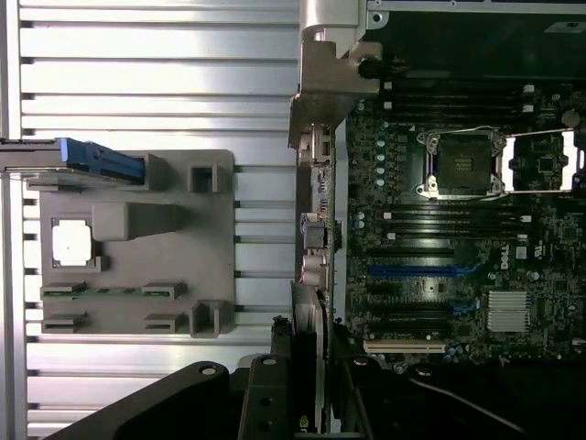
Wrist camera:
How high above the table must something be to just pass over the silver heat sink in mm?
22 mm

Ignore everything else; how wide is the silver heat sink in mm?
44 mm

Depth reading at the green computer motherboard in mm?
390 mm

